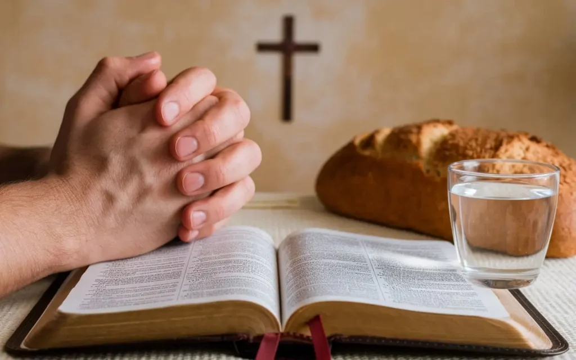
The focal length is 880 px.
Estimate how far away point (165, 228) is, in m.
0.58
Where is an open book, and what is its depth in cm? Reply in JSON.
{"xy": [283, 294], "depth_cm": 50.7}
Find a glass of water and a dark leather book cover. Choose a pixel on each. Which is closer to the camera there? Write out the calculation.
Glass of water: at (502, 219), depth: about 54.3 cm
Dark leather book cover: at (287, 341), depth: about 47.3 cm
Depths: 47.3 < 54.3
Answer: dark leather book cover
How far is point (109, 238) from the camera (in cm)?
55.8
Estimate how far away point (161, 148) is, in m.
0.57
